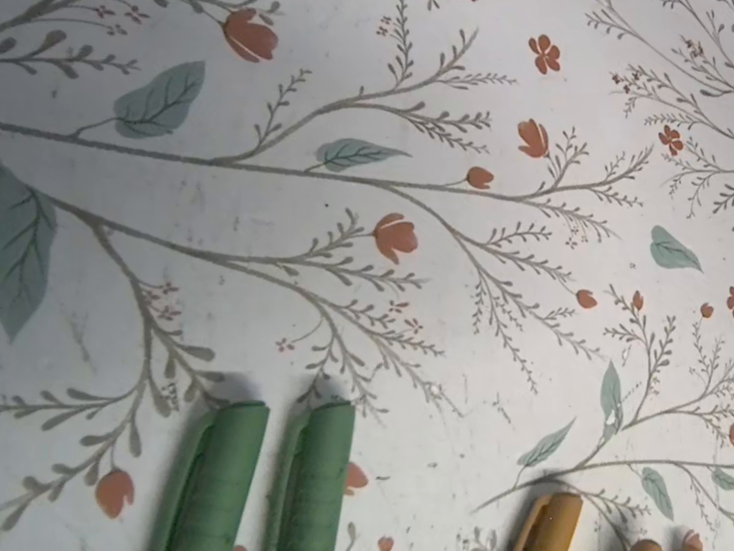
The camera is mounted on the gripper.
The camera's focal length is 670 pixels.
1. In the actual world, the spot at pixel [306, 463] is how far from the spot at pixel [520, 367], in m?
approx 0.080 m
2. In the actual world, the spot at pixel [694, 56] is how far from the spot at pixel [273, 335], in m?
approx 0.244 m
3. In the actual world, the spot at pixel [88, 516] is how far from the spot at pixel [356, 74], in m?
approx 0.145 m
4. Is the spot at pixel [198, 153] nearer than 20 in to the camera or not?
Yes.
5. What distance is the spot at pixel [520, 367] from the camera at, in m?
Approximately 0.241 m.
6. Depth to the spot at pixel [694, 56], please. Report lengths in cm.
Estimated at 31.3 cm.
